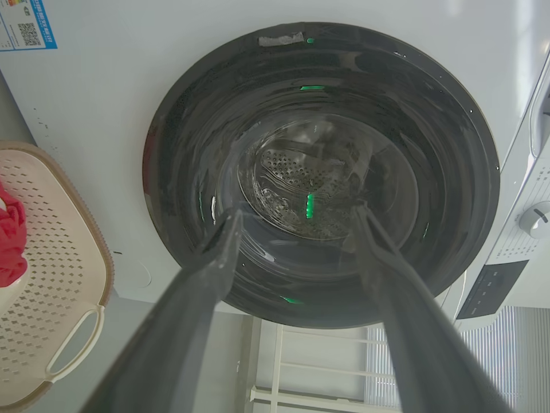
Q: How far back is pixel (307, 321) relative to pixel (358, 61), as seen by the camera?
A) 0.11 metres B) 0.23 metres C) 0.16 metres D) 0.33 metres
A: B
Q: Pixel (307, 321) and the basket at (58, 252): distance?
A) 0.75 metres B) 0.44 metres
A: B
Q: Any idea how far pixel (358, 61) is from pixel (98, 21)?
A) 0.32 metres B) 0.17 metres C) 0.09 metres
A: A
